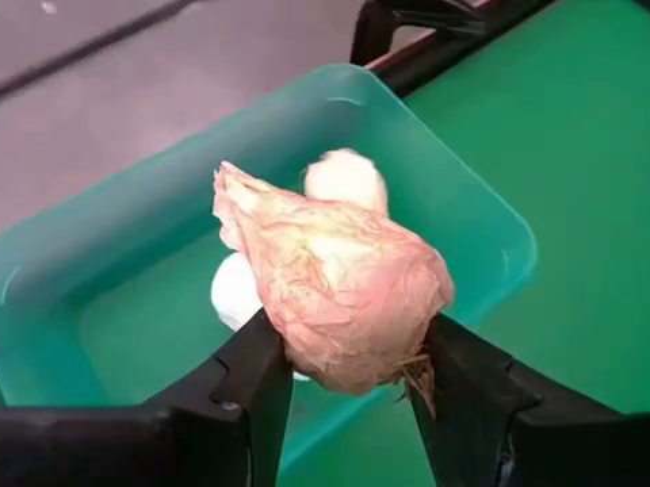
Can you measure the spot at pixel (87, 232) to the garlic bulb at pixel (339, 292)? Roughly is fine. About 15 centimeters.
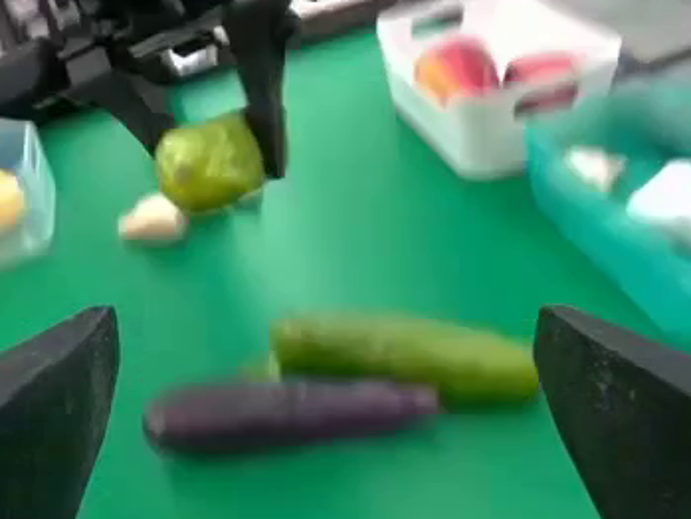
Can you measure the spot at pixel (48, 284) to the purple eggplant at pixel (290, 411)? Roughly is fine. About 29 centimeters.
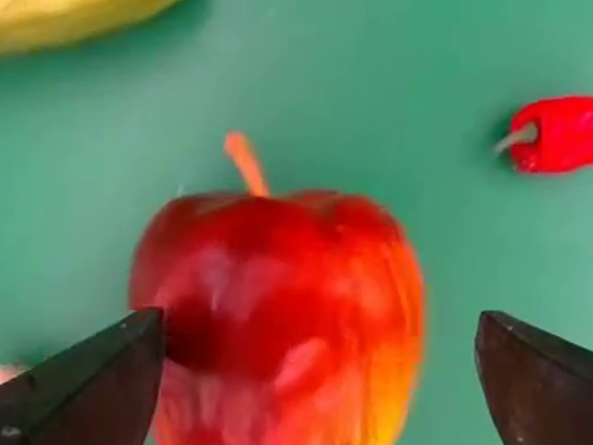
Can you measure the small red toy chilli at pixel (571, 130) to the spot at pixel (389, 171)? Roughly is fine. About 6 centimeters.
